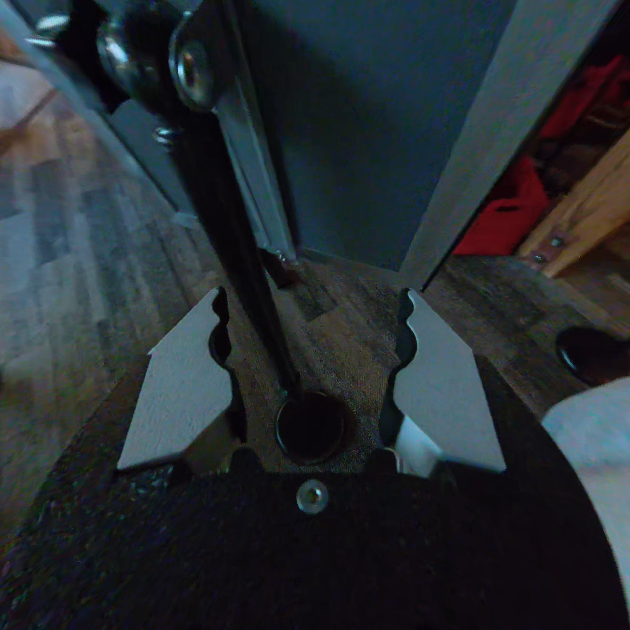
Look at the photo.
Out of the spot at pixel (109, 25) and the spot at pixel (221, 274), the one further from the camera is the spot at pixel (221, 274).
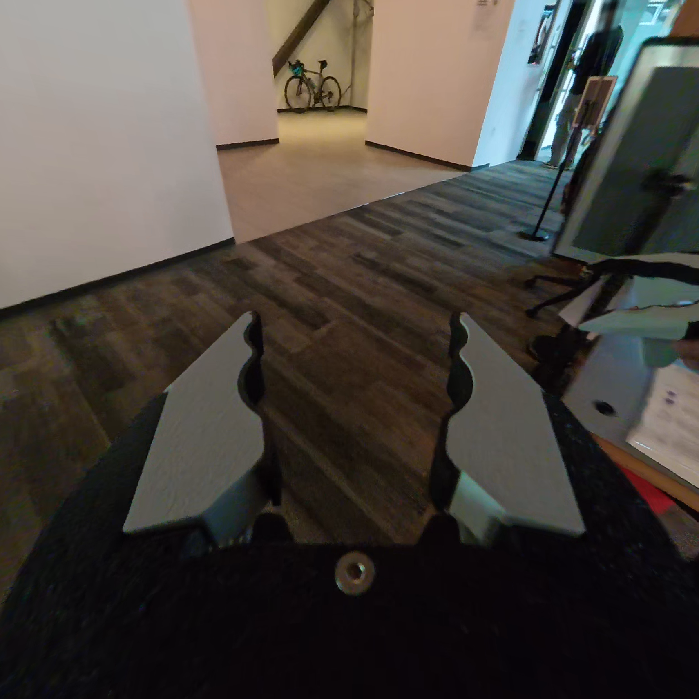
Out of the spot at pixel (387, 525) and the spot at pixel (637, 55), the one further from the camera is the spot at pixel (387, 525).
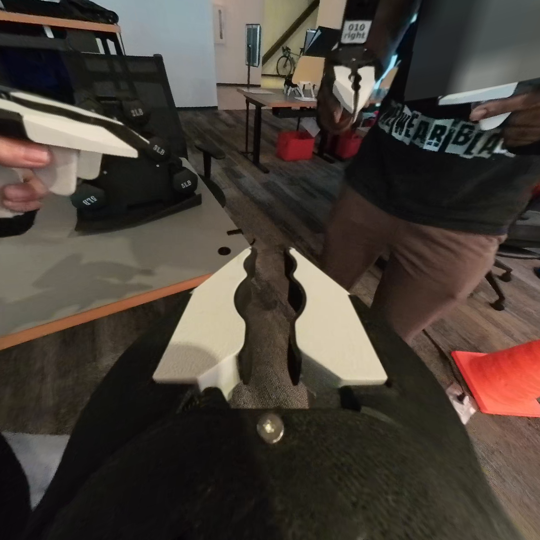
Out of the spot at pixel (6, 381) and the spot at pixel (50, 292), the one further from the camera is the spot at pixel (6, 381).
